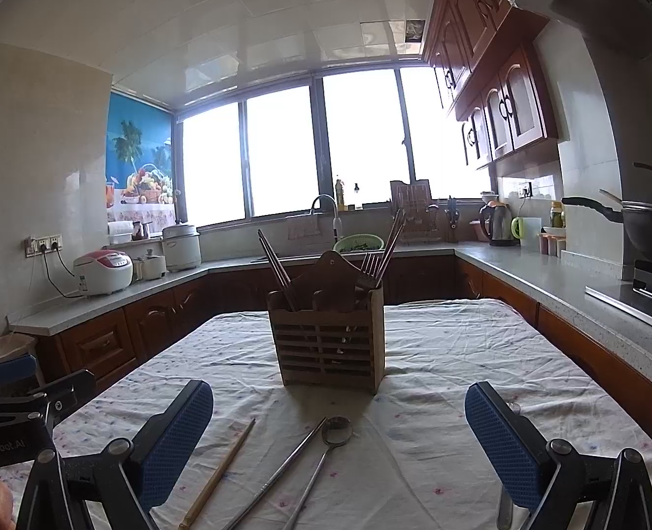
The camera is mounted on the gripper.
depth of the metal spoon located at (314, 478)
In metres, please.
The camera is 0.228 m from the metal spoon located at (314, 478).

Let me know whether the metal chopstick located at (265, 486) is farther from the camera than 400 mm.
no

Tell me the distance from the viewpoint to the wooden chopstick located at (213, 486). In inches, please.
The depth is 8.6 in.

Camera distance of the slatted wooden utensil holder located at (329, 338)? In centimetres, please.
Looks like 38.5 cm.

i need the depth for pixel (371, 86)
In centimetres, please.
I'd estimate 216.0 cm.

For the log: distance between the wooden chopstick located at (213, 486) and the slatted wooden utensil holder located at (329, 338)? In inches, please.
The distance is about 9.2 in.

